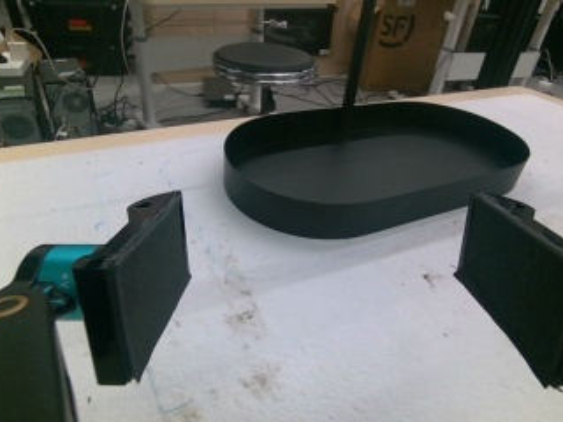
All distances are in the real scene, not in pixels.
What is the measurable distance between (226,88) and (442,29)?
1.40m

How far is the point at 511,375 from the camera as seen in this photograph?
0.615 ft

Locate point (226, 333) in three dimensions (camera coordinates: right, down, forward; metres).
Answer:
(-0.028, 0.063, 0.197)

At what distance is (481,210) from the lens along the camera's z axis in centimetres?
9.5

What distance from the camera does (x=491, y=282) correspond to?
0.09 m

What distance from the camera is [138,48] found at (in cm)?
155.0

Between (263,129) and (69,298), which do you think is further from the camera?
(263,129)

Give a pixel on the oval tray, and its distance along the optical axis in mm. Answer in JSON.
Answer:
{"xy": [375, 166], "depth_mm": 359}

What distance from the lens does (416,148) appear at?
398 millimetres

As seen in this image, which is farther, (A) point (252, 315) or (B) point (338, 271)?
(B) point (338, 271)

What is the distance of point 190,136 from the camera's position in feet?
1.26

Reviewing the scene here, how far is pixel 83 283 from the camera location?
6.8 cm

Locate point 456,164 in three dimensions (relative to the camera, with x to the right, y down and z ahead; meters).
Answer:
(0.176, -0.047, 0.379)

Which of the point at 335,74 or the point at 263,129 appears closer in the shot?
the point at 263,129

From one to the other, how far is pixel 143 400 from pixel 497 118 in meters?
0.53

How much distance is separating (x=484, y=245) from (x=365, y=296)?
139 mm

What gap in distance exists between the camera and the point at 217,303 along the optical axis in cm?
21.3

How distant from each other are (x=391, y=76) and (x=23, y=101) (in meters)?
2.11
